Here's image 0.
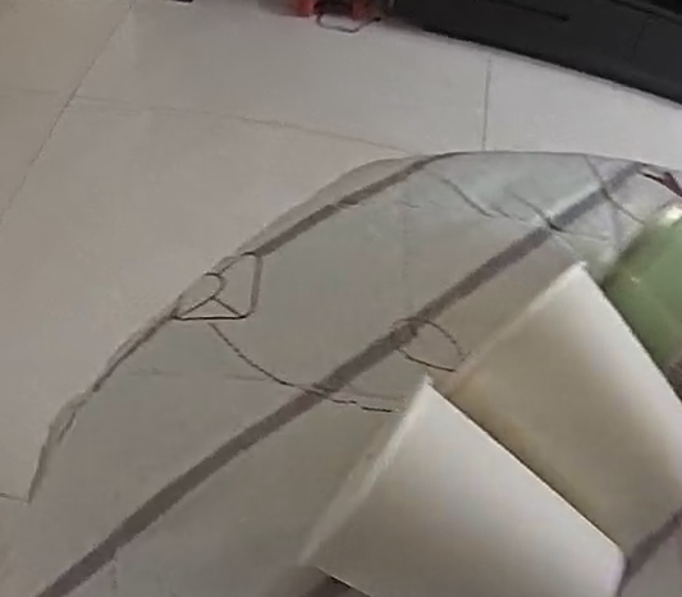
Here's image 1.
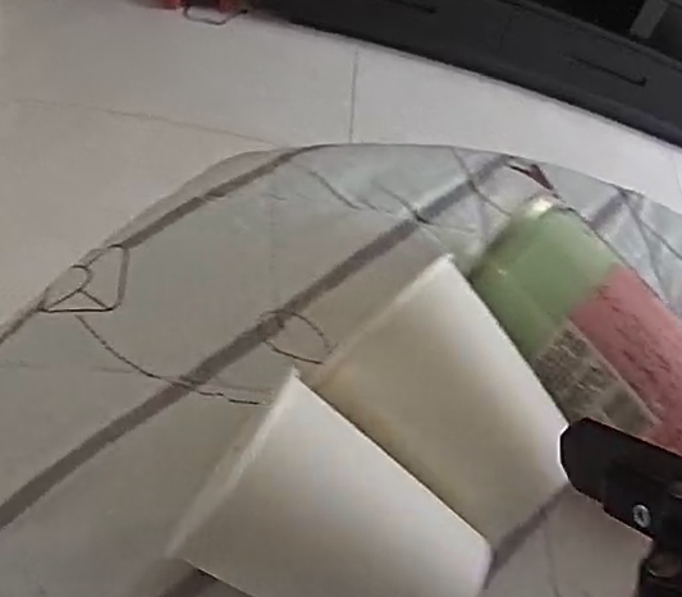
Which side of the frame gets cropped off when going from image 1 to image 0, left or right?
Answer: right
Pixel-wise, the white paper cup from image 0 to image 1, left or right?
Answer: left
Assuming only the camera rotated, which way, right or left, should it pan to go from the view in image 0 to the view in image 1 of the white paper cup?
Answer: right
